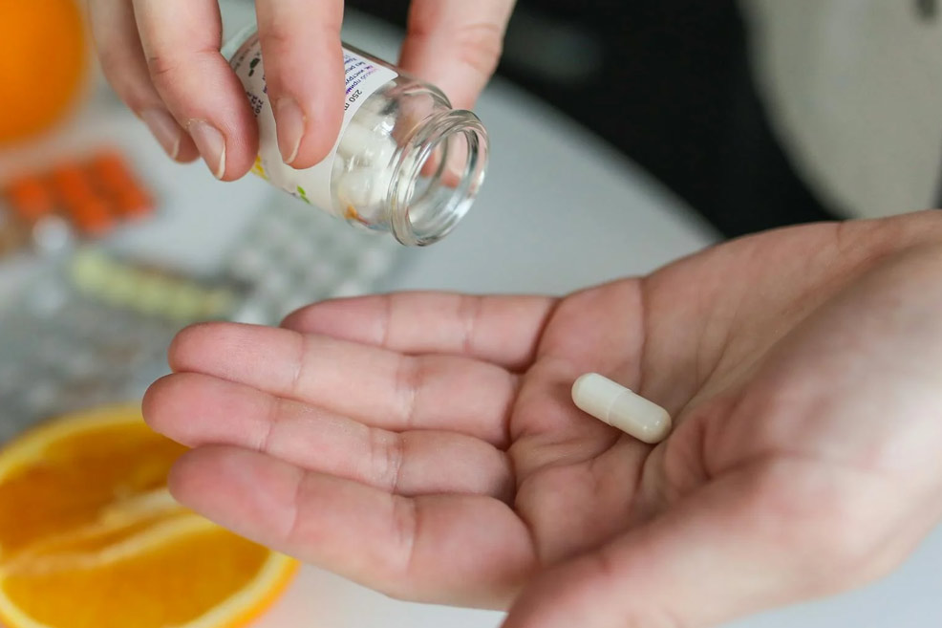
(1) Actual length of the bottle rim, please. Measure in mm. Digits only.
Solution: 29
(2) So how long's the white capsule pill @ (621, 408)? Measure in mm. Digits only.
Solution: 20
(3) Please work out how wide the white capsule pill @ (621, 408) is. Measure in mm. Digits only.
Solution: 7
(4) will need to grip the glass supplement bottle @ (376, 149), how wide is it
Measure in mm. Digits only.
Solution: 30
